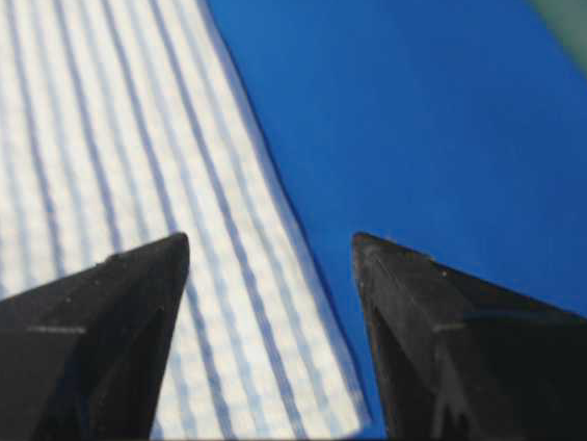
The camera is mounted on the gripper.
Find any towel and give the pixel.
(73, 118)
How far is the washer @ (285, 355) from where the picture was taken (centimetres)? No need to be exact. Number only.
Not found
